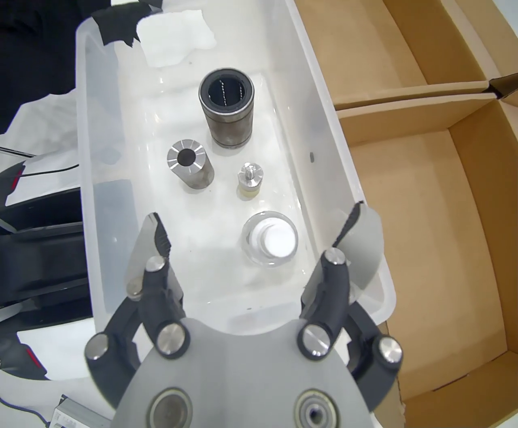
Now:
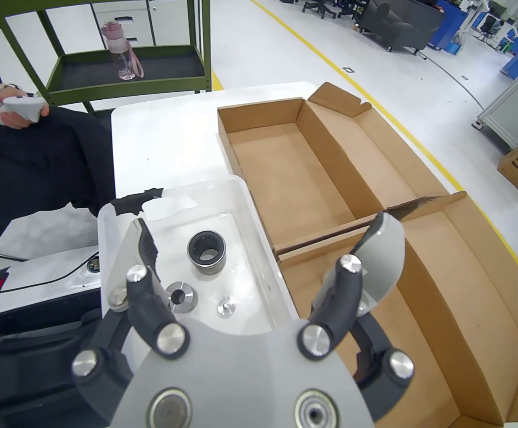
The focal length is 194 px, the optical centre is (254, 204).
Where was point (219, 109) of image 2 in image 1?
out of view
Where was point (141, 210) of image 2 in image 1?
[135, 36]
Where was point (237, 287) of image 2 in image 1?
[265, 166]
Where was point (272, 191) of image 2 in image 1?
[322, 49]
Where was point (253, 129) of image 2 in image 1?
out of view
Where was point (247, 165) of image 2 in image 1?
hidden
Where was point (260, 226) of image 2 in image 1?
[312, 53]
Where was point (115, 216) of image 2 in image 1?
[102, 46]
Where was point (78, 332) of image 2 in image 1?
hidden
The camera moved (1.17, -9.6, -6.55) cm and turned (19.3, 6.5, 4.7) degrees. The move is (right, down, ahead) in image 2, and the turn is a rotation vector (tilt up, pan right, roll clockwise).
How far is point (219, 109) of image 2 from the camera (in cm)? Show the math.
Match in image 1: out of view, so can't triangulate
Depth by eye ≈ 40.4 cm
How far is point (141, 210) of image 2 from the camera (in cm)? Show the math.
Match in image 1: (135, 36)
Lens distortion: too large to triangulate
Depth by eye ≈ 27.0 cm
